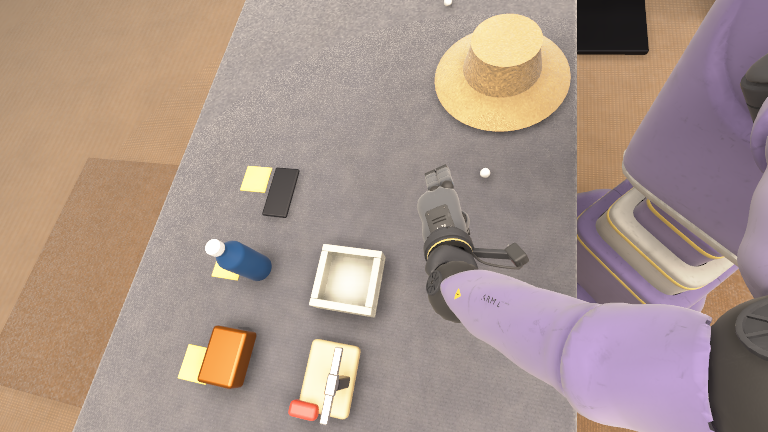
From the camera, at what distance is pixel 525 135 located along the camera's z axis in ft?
2.740

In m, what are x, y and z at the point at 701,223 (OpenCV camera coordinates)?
(0.511, 0.012, 0.586)

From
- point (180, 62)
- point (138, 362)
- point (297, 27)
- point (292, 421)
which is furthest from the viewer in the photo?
point (180, 62)

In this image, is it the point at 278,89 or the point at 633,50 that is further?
the point at 633,50

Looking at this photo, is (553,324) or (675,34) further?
(675,34)

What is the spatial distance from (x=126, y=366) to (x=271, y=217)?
0.450m

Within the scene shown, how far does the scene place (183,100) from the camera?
7.104 feet

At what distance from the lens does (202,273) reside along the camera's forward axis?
854mm

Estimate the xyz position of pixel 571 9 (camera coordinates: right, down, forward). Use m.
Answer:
(0.483, -0.532, 0.939)

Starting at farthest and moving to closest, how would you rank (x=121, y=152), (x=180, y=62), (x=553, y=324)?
(x=180, y=62), (x=121, y=152), (x=553, y=324)

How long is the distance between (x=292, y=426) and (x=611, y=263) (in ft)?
2.903

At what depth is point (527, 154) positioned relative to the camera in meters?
0.818

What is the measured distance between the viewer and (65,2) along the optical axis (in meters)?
2.753

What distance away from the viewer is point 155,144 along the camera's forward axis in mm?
2079

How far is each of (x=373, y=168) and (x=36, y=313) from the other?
79.66 inches

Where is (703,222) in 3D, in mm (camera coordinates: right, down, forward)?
(510, 10, 581)

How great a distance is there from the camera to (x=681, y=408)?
17.7 centimetres

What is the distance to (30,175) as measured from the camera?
2.166 metres

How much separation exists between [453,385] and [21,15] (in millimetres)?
4048

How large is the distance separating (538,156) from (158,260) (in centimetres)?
92.9

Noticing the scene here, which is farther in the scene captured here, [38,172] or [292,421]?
[38,172]

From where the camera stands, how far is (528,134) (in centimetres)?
83.5

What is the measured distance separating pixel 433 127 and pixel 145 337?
823mm
